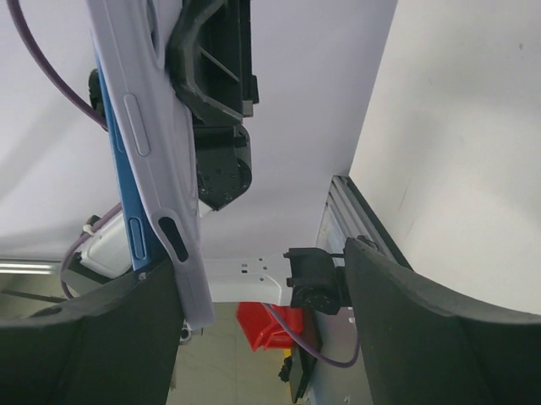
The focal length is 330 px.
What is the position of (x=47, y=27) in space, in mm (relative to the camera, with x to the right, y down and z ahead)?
(-364, -293, 532)

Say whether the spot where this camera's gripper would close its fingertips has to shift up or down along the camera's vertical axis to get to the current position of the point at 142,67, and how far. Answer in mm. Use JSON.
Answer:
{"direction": "up", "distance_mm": 53}

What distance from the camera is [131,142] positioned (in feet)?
0.285

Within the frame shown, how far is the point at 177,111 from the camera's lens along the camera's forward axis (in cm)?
12.3

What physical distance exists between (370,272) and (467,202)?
0.962 feet

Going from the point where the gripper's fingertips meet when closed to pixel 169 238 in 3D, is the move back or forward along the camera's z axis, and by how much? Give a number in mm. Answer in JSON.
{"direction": "back", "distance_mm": 48}

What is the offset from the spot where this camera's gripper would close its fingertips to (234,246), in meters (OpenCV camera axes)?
(-0.092, 0.083, 0.687)

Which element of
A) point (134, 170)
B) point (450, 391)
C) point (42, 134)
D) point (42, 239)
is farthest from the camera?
point (42, 239)

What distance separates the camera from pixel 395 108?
19.91 inches

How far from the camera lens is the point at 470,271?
0.330 m

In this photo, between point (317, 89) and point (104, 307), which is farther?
point (317, 89)

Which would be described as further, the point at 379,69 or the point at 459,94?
the point at 379,69

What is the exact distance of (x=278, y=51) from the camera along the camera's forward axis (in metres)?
0.606

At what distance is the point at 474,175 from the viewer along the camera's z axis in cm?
33.5

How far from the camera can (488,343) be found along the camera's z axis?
0.162ft

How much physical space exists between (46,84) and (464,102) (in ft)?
2.154

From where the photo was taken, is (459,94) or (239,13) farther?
(459,94)

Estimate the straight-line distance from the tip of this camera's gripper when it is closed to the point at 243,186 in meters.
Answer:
0.173

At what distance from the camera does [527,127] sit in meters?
0.279

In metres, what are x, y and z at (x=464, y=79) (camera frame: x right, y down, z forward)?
(0.212, -0.140, 0.359)

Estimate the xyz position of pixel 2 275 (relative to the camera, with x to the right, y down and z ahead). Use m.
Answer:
(-0.644, 0.164, 0.783)

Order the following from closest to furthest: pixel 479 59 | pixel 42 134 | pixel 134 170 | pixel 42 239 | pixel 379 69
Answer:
1. pixel 134 170
2. pixel 479 59
3. pixel 379 69
4. pixel 42 134
5. pixel 42 239

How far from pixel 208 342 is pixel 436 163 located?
295.3cm

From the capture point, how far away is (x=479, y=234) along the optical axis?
32.3 centimetres

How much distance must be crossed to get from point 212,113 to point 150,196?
7.7cm

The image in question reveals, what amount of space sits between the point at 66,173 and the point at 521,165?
2.461 feet

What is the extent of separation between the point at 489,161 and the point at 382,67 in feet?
1.024
